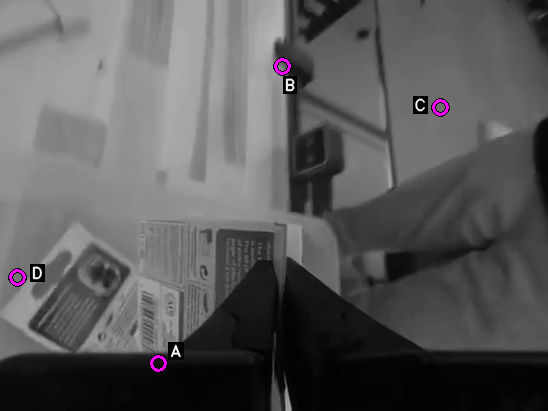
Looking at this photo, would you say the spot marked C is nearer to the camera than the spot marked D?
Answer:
no
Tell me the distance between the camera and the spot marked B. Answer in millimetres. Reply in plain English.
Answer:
439 millimeters.
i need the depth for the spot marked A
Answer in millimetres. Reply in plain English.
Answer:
34 millimeters from the camera.
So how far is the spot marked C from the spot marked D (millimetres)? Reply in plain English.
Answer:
2269 millimeters
